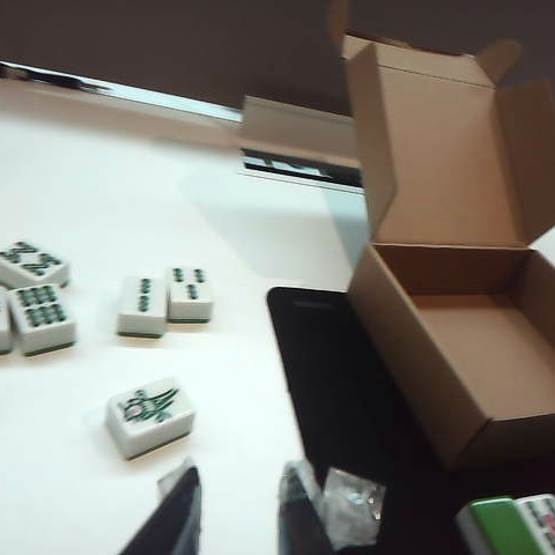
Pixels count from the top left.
Question: What's the minimum gripper opening that fits around the loose tile?
(A) 3 cm
(B) 5 cm
Answer: B

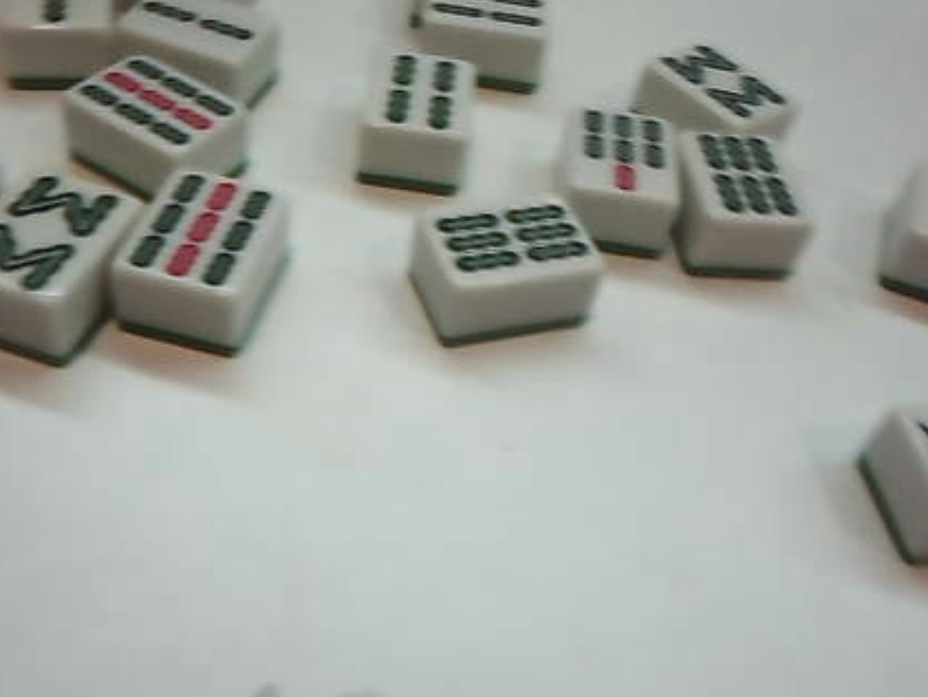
Question: What's the minimum gripper opening that fits around one of the mahjong tiles?
(A) 3 cm
(B) 5 cm
Answer: B

